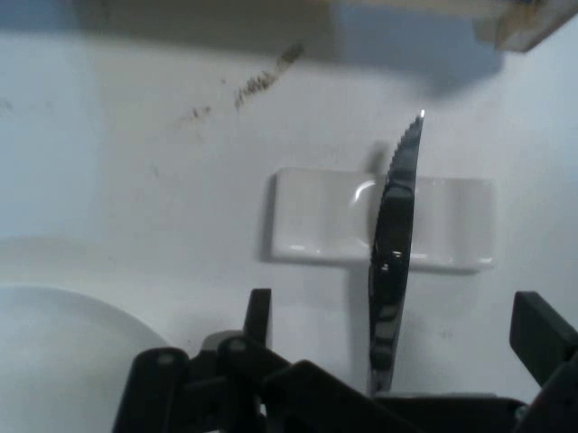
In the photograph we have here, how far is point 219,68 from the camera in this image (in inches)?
10.72

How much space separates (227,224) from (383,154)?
8.5cm

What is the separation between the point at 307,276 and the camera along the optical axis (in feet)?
0.867

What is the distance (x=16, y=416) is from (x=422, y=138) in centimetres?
23.0

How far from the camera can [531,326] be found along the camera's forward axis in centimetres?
15.9

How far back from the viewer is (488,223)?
0.836 ft

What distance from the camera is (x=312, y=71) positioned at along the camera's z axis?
0.899ft

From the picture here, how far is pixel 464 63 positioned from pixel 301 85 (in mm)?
83

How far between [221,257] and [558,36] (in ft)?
0.668

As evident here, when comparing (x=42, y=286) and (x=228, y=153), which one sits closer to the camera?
(x=42, y=286)

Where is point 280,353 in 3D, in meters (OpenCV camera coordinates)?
(-0.004, 0.065, 0.260)

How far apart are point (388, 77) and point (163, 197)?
5.00 inches

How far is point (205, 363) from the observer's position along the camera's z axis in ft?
0.435

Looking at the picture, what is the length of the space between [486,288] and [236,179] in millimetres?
133

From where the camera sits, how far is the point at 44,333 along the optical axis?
24.8 centimetres

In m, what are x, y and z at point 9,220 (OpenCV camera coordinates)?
(-0.132, 0.002, 0.261)

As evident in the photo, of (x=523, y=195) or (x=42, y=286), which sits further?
(x=523, y=195)

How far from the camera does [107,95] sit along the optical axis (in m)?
0.269

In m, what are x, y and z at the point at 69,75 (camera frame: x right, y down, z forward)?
(-0.107, -0.069, 0.269)

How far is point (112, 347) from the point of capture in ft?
0.812
